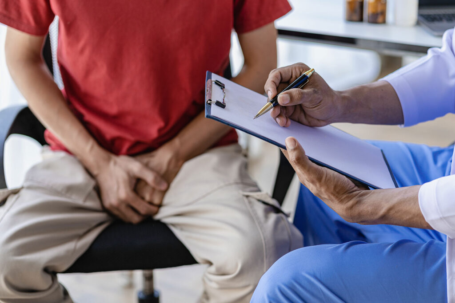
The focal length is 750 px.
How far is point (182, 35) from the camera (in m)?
1.286
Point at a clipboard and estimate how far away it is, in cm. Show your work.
Position in the image: (310, 138)
Edge pixels: (205, 92), (396, 183)
Size in the image = √((396 - 205)² + (183 - 92)²) = 212 px
Actual size ≈ 30.7 cm
Depth = focal length · actual size / size in the image = 750 · 30.7 / 212 = 108.6 cm
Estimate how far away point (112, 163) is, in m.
1.336
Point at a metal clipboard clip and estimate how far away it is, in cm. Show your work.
Position in the image: (209, 94)
Edge pixels: (211, 80), (221, 108)
Size in the image = √((221 - 211)² + (108 - 80)²) = 30 px
Actual size ≈ 4.0 cm
Depth = focal length · actual size / size in the image = 750 · 4.0 / 30 = 100.0 cm
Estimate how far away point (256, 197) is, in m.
1.276
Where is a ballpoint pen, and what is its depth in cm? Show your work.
Position in the image: (292, 85)
Edge pixels: (253, 118), (314, 69)
Size in the image = √((314 - 253)² + (118 - 69)²) = 78 px
Actual size ≈ 11.5 cm
Depth = focal length · actual size / size in the image = 750 · 11.5 / 78 = 110.6 cm
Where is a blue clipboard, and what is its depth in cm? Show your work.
Position in the image: (241, 128)
Edge pixels: (205, 98), (397, 186)
Size in the image = √((397 - 205)² + (186 - 98)²) = 211 px
Actual size ≈ 29.0 cm
Depth = focal length · actual size / size in the image = 750 · 29.0 / 211 = 103.1 cm
